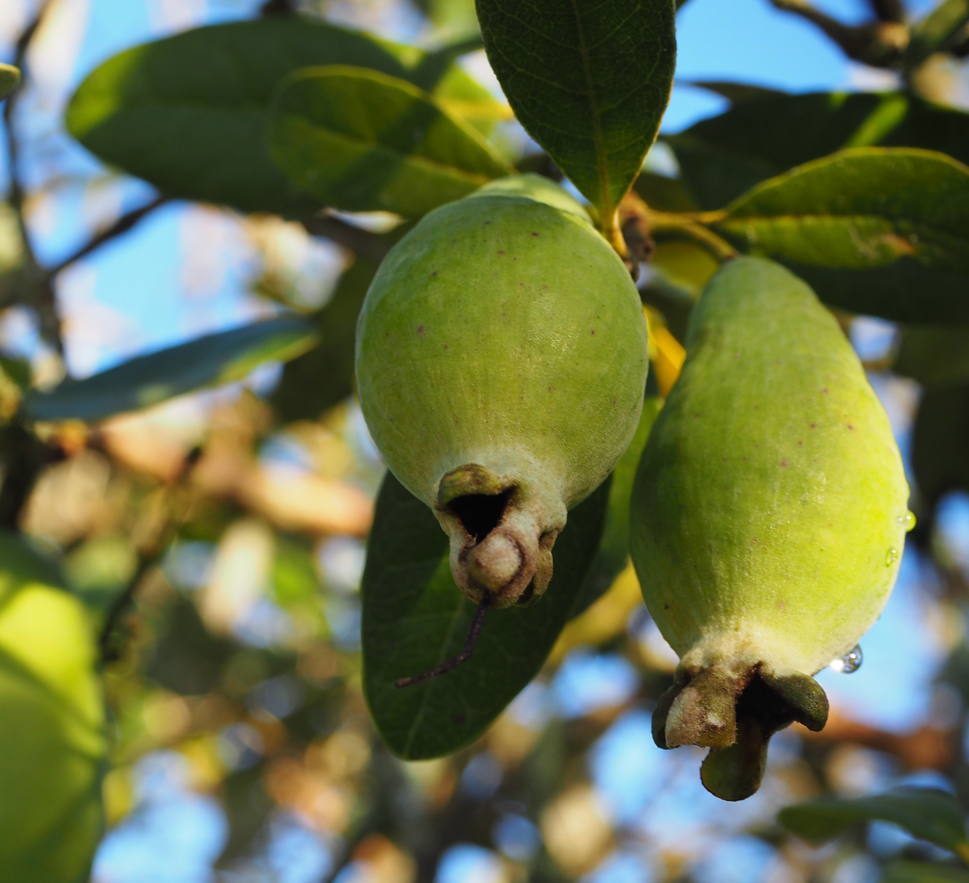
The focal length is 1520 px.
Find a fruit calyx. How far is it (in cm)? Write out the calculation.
Location: (734, 718)
Edges: (653, 738), (825, 697)
Size in the image = √((825 - 653)² + (738 - 697)²) = 177 px
Actual size ≈ 1.8 cm
Depth = focal length · actual size / size in the image = 1520 · 1.8 / 177 = 15.5 cm
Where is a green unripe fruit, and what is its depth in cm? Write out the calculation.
Location: (762, 517)
Edges: (738, 796), (785, 269)
Size in the image = √((785 - 738)² + (796 - 269)²) = 529 px
Actual size ≈ 5.7 cm
Depth = focal length · actual size / size in the image = 1520 · 5.7 / 529 = 16.4 cm
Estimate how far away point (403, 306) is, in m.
0.16
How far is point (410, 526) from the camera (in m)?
0.20
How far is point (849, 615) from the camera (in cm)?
16.2
